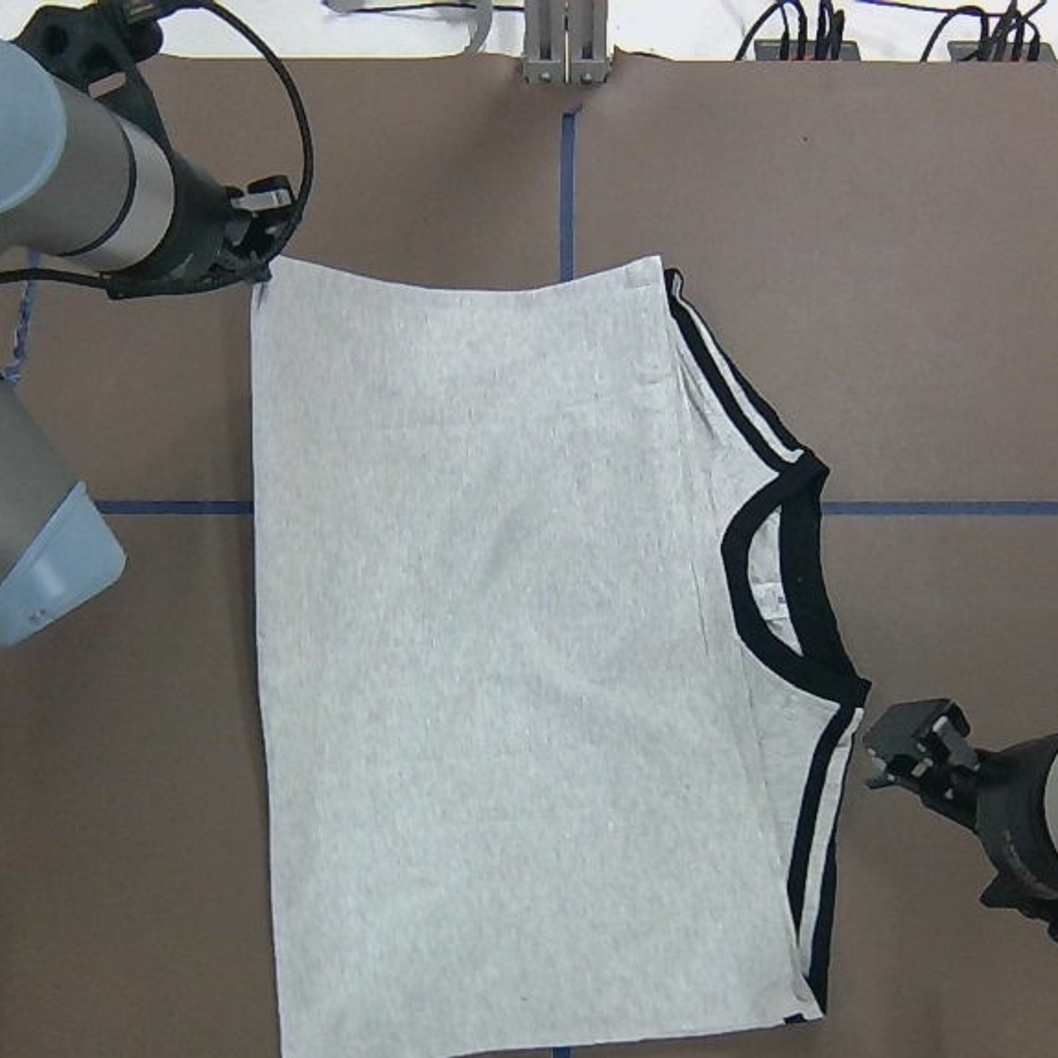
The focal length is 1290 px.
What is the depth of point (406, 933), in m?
0.783
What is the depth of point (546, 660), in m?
0.850
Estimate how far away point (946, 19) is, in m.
1.177
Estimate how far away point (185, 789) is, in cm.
82.6
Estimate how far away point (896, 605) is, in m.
0.875
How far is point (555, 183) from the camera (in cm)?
99.7
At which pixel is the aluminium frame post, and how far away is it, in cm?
(564, 41), 99.1 cm
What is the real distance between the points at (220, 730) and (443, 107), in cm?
53.4
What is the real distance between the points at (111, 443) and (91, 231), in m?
0.338
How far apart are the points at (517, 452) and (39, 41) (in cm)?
38.3
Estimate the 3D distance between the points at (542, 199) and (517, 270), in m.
0.064
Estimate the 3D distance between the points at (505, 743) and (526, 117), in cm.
52.0
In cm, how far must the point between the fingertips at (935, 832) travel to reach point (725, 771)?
15.1
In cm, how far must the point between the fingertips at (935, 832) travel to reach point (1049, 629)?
22.3
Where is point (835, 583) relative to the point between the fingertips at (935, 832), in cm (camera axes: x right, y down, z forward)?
-2.5, -14.9, 16.5
